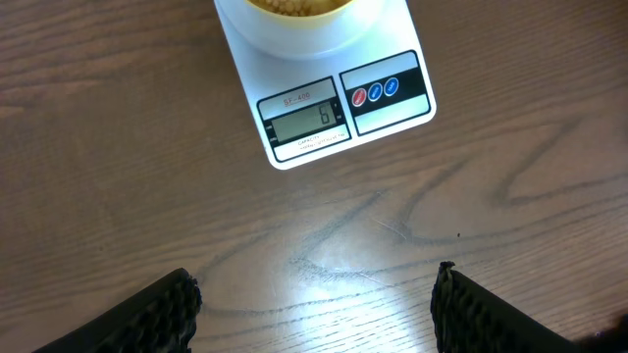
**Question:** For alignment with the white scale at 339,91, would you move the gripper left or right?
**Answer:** Right.

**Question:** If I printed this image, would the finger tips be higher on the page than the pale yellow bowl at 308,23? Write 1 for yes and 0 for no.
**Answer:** 0.

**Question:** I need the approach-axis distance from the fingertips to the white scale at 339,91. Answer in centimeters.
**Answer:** Approx. 20cm.

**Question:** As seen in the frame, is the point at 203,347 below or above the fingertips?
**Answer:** Below.

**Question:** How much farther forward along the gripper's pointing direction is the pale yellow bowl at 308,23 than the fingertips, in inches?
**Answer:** Approx. 7in.

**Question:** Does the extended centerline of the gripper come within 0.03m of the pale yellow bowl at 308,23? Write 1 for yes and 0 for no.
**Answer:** 0

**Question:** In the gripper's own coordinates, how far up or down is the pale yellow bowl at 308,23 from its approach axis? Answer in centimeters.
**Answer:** 7cm up.

